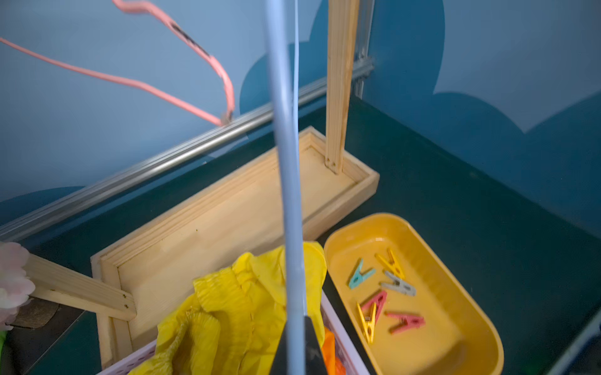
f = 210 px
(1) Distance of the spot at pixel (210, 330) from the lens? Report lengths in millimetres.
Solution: ~231 mm.
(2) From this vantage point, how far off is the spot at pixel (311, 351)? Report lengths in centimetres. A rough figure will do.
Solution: ~7 cm.
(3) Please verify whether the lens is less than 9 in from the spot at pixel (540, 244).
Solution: No.
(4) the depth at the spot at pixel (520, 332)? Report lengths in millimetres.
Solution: ~316 mm.
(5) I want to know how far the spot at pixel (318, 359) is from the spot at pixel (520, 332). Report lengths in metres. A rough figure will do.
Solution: ~0.44 m.
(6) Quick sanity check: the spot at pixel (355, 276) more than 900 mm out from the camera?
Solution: No.
